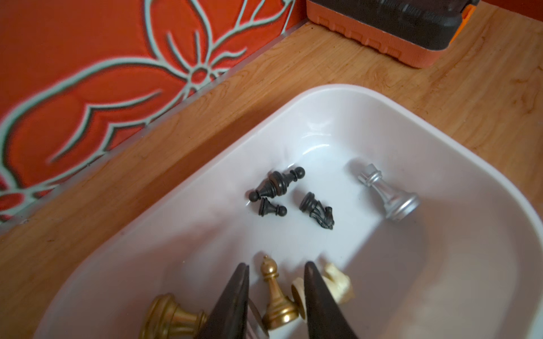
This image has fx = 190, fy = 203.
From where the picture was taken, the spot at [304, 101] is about 5.7 inches away.
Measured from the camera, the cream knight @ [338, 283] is 5.4 inches away.
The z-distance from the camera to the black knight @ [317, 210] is 6.2 inches.
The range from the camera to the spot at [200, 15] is 8.6 inches.
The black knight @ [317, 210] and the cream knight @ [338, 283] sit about 2.0 inches from each other.
